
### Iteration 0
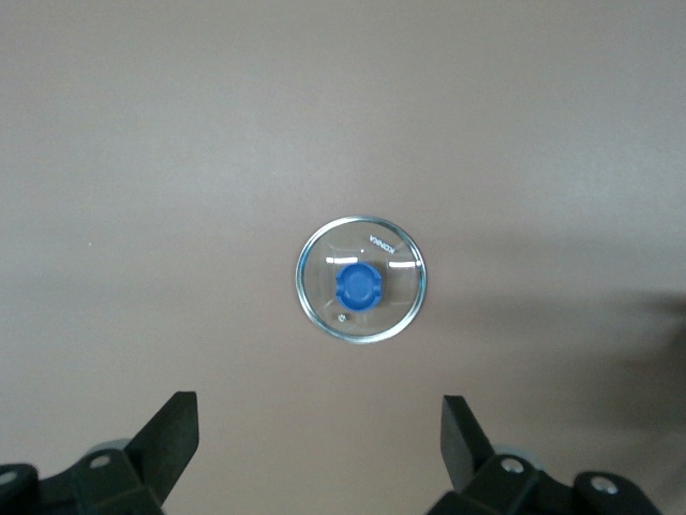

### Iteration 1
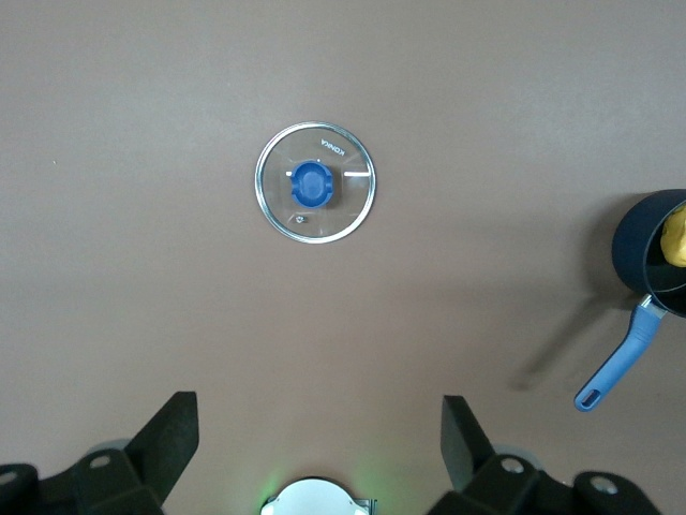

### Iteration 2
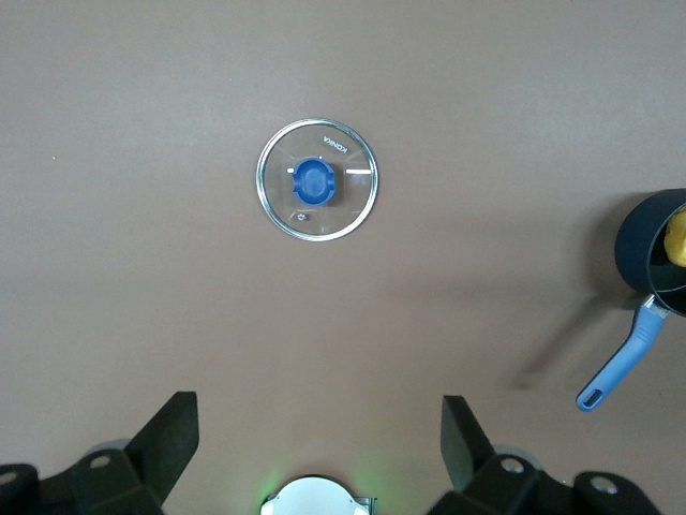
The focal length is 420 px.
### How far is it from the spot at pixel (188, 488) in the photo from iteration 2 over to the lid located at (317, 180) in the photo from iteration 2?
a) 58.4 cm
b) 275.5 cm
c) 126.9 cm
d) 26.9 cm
a)

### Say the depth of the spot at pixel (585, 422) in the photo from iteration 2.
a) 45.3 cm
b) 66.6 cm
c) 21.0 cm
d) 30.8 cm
b)

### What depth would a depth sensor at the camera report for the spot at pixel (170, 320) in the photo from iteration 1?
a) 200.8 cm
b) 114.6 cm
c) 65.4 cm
c)

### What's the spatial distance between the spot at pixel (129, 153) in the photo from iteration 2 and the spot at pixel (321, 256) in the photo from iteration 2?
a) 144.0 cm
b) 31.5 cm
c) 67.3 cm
b)

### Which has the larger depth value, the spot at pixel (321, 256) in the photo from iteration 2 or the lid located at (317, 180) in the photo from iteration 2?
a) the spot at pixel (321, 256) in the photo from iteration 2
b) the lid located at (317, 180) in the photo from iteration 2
a)

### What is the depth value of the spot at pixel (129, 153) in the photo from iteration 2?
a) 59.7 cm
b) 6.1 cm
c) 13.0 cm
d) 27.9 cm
a)

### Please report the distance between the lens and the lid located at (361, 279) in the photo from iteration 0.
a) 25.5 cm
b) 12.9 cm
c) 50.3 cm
c)

